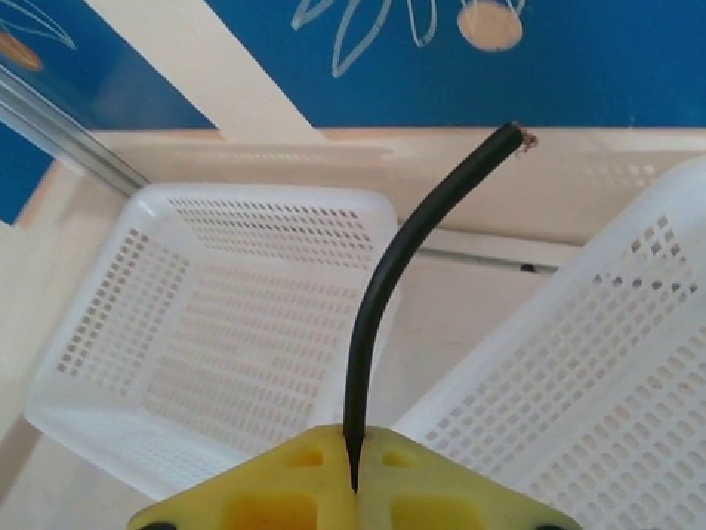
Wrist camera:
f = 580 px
<question>Say which is nearer to the lens: the spot at 395,307 or the spot at 577,34.</question>
<answer>spot at 577,34</answer>
<question>between the spot at 301,404 and the spot at 469,461 which is further from camera</question>
<answer>spot at 301,404</answer>
<question>Between the spot at 475,526 and the spot at 348,2, which is at greater depth?</question>
<answer>spot at 348,2</answer>
<question>Give me the range from the camera to the spot at 415,449. (Unit: centimetres) Digits only.</question>
<answer>8.4</answer>
